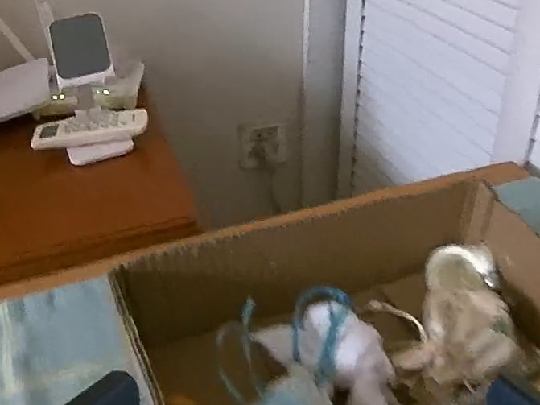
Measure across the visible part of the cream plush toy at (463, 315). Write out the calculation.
Actual size ≈ 5.5 cm
Edges: (423, 302), (517, 334)
Size in the image = √((517 - 423)² + (334 - 302)²) = 99 px
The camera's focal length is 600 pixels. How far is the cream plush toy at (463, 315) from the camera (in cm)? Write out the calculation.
Distance = focal length × actual size / size in the image = 600 × 5.5 / 99 = 33.3 cm
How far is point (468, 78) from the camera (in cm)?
66.7
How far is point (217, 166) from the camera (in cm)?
101.5
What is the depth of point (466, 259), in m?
0.367
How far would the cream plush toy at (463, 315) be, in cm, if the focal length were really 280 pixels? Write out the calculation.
Distance = focal length × actual size / size in the image = 280 × 5.5 / 99 = 15.6 cm
